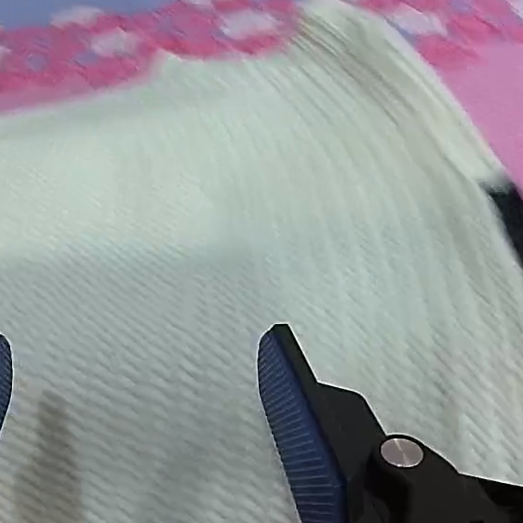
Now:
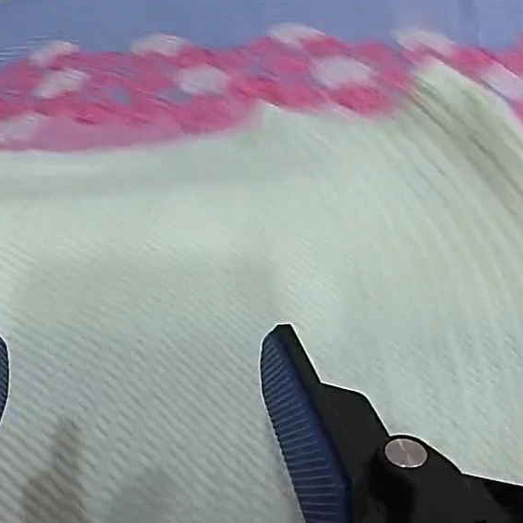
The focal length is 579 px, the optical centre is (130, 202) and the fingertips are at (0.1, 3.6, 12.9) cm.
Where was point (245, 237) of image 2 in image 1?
[130, 165]
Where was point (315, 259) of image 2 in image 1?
[198, 179]
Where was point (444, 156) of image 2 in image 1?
[329, 78]
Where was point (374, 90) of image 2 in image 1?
[276, 36]
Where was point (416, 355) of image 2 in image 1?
[290, 257]
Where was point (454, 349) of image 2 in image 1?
[328, 246]
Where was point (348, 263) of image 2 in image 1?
[228, 180]
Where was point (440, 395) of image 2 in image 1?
[313, 290]
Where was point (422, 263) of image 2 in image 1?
[298, 174]
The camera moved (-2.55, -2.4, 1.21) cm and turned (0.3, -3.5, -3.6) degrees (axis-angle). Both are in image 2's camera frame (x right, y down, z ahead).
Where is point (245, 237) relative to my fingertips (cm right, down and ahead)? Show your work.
Same point in image 1: (130, 165)
Lens distortion: small
Corrected for the turn = (130, 165) rotated by (-0.3, 3.5, 3.6) degrees = (168, 169)
Shift in x = 168 − 245 = -77 px
Pixels from centre = 168 − 130 = 38 px
Depth = (focal length × move right − pixels from centre × move ahead) / shift = (579 × (-2.55) − 38 × 1.21) / (-77) = (-1476.45 − 45.98) / (-77) = -1522.43 / (-77) = 19.8 cm
Right of the camera = (x − centre x) × depth / focal length = (245 − 130) × 19.8 / 579 = 3.9 cm
Down from the camera = (y − centre y) × depth / focal length = (237 − 202) × 19.8 / 579 = 1.2 cm
Offset = (right, down, depth) − fingertips = (3.9, 1.2, 19.8) − (0.1, 3.6, 12.9) = (3.8, -2.4, 6.9) cm
Would the fingertips close on that exact spot? no
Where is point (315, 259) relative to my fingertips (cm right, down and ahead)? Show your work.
Same point in image 1: (198, 179)
Lens distortion: too large to triangulate
Estimated depth ≈ 18.0 cm
Right of the camera ≈ 6.0 cm
Down from the camera ≈ 1.8 cm
Offset = (right, down, depth) − fingertips = (6.0, 1.8, 18.0) − (0.1, 3.6, 12.9) = (5.9, -1.8, 5.1) cm
Would the fingertips close on that exact spot? no
